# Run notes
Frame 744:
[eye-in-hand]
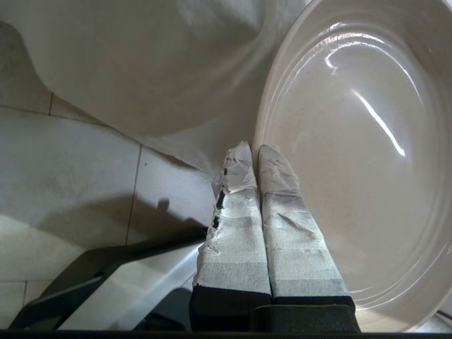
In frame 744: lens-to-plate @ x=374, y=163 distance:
19 cm
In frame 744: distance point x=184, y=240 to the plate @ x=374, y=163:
38 cm
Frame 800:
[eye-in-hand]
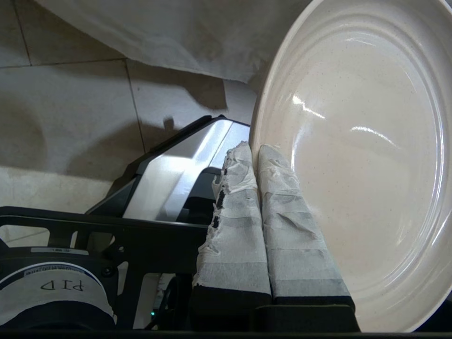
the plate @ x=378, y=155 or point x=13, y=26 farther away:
Point x=13, y=26
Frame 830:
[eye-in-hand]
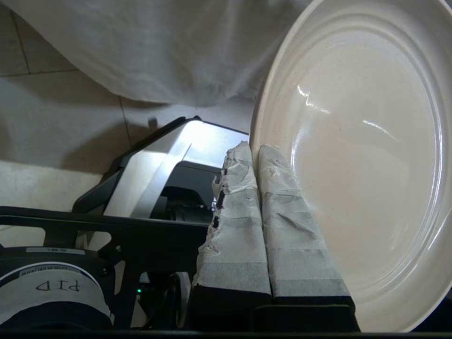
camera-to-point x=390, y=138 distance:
20 cm
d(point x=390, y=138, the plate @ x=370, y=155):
2 cm
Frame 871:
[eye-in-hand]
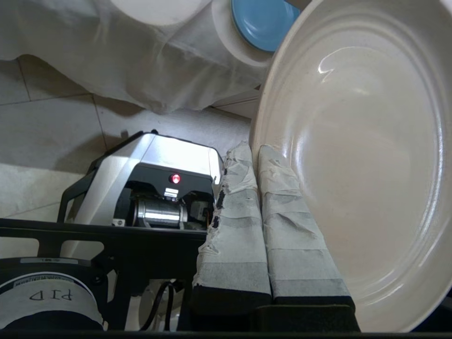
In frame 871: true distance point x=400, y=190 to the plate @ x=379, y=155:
3 cm
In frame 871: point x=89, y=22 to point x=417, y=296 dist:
69 cm
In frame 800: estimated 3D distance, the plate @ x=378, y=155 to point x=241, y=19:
33 cm
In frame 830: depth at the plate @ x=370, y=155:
19 cm
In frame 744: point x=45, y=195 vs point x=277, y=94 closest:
Point x=277, y=94
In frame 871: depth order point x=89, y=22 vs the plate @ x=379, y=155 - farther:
Point x=89, y=22
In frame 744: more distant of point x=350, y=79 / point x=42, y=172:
Point x=42, y=172
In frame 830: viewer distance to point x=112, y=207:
60 cm
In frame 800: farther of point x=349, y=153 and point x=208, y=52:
Point x=208, y=52
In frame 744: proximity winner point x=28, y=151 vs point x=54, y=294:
Point x=54, y=294
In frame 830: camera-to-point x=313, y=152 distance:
18 cm
